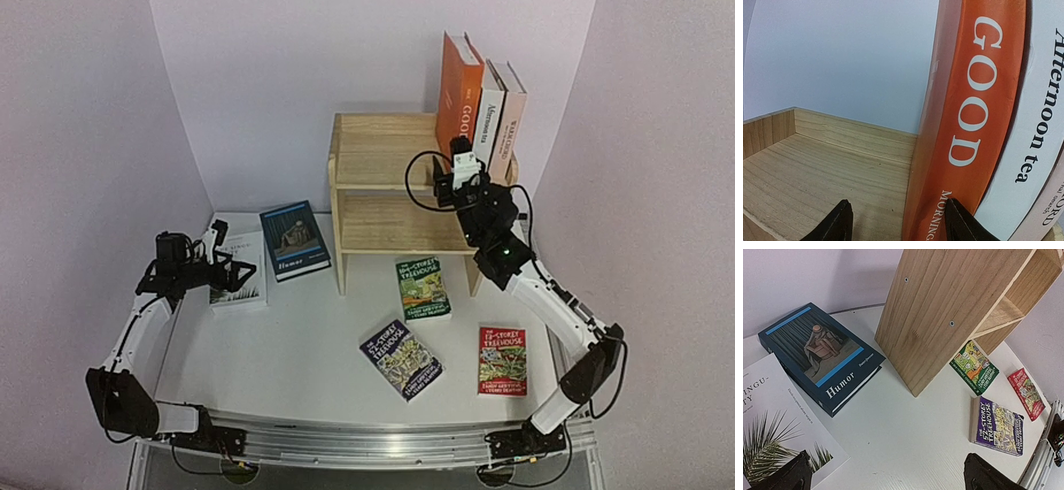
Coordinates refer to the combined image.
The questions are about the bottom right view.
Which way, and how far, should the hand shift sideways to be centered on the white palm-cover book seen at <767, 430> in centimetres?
left by 21.1 cm
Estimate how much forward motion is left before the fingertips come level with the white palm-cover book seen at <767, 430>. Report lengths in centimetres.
approx. 12.6 cm
